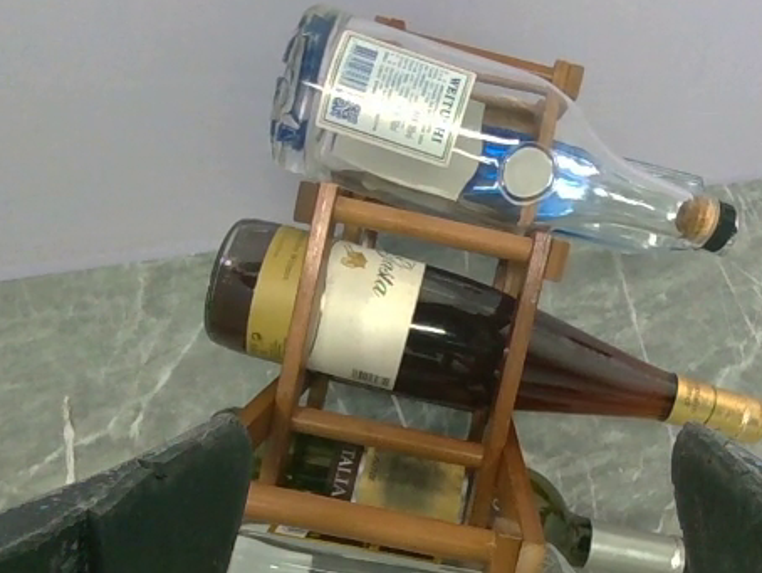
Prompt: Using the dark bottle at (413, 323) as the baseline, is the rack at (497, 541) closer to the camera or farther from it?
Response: closer

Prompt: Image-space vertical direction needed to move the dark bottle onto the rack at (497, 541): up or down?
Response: down

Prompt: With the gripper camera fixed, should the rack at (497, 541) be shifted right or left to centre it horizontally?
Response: left

